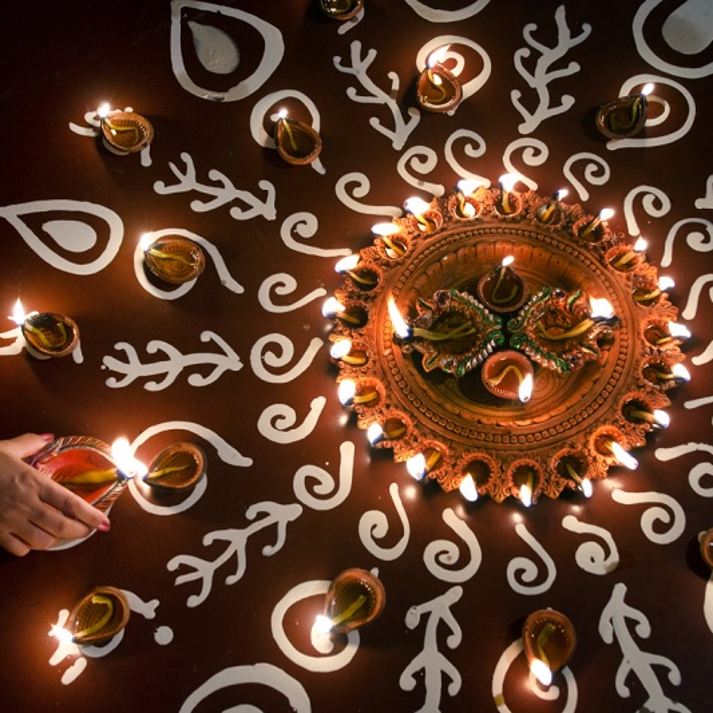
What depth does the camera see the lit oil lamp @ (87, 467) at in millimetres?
691 mm

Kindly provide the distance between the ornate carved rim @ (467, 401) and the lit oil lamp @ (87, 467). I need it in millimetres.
339 mm

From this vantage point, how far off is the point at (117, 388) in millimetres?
724 mm

